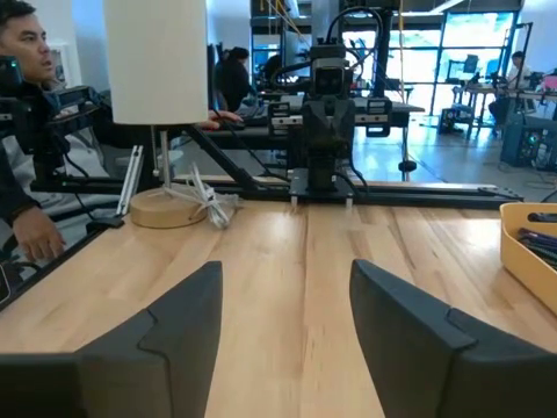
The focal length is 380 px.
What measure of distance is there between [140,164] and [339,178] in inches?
16.24

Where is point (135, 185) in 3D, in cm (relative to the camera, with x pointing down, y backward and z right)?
(-4.7, -72.3, -28.2)

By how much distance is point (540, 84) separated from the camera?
450.0cm

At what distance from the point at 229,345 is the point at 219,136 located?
0.965 meters

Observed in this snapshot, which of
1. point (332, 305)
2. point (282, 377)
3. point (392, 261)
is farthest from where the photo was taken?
point (392, 261)

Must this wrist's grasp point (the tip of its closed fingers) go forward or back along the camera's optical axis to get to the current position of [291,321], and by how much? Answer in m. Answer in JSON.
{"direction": "forward", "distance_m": 0.285}

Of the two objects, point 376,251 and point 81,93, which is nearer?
point 376,251

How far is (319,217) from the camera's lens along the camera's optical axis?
26.78 inches

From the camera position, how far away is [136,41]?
0.525 metres

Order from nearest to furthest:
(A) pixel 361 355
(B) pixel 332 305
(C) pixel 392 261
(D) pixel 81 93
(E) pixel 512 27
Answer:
(A) pixel 361 355 < (B) pixel 332 305 < (C) pixel 392 261 < (D) pixel 81 93 < (E) pixel 512 27

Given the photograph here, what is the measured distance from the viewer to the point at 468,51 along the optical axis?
15.461 feet

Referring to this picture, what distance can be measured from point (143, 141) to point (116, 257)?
1.032 ft

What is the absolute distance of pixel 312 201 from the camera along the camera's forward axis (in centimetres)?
75.2

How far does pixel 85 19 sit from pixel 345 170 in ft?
15.140

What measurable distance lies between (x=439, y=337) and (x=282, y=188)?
2.363ft

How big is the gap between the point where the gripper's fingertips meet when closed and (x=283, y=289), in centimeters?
35.3

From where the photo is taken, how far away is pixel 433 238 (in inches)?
23.87

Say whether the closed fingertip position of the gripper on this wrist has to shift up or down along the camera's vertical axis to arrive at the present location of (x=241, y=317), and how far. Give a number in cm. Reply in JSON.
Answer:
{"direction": "down", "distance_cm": 9.7}

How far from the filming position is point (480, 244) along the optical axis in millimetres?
586

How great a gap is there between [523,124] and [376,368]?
5459 millimetres

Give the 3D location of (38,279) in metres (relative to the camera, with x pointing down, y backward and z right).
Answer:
(0.089, -0.456, -0.305)

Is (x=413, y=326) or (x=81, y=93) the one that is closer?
(x=413, y=326)

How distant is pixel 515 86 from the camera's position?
4544 mm

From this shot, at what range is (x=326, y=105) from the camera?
566 mm

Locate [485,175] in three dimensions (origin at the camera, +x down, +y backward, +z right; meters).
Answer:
(-0.337, -3.951, 2.109)

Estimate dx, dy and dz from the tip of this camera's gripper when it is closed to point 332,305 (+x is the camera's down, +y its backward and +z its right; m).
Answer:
(0.089, -0.313, 0.056)

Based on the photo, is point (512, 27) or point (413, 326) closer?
point (413, 326)
